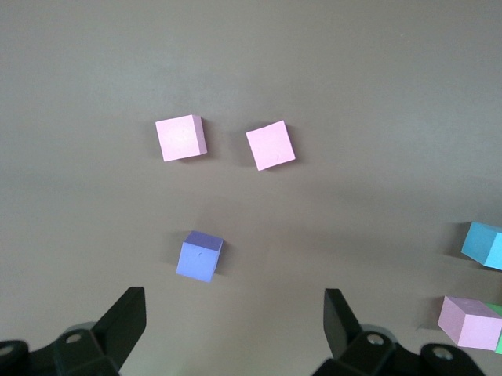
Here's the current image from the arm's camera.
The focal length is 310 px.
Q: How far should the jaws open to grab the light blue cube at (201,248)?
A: 6.2cm
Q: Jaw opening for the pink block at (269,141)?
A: 5.9cm
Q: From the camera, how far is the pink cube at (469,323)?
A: 50.0cm
